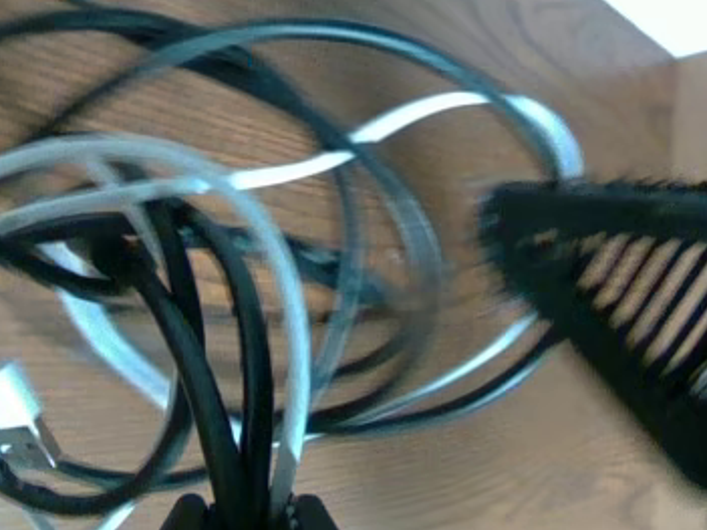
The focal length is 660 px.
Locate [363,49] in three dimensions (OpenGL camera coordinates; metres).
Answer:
(0.005, 0.150, -0.471)

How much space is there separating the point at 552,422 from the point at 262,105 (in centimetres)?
44.7

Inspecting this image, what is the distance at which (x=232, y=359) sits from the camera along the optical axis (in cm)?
37.9

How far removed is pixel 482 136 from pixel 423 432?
9.93 inches

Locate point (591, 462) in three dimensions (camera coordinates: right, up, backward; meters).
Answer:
(0.252, -0.214, -0.739)

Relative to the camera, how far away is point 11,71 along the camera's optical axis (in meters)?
0.287

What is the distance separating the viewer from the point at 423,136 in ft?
1.711

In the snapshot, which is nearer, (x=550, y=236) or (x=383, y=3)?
(x=550, y=236)

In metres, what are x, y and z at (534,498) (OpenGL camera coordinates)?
(0.171, -0.226, -0.650)

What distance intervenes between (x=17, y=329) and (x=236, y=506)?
24.9 cm

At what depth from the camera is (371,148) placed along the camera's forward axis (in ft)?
1.554

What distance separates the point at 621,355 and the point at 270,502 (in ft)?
0.327

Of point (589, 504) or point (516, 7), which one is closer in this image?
point (516, 7)

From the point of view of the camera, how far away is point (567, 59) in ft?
2.284

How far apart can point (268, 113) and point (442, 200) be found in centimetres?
18.3

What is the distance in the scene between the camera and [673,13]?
2.598ft

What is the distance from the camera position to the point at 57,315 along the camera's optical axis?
30.1 cm

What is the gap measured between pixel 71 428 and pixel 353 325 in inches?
8.23

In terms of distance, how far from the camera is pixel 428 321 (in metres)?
0.521

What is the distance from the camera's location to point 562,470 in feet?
2.269

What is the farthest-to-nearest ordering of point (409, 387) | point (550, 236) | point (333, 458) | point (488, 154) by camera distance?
1. point (488, 154)
2. point (409, 387)
3. point (333, 458)
4. point (550, 236)

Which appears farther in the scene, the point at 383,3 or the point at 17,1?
the point at 383,3

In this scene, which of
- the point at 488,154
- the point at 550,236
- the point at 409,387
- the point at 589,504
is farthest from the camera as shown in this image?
the point at 589,504
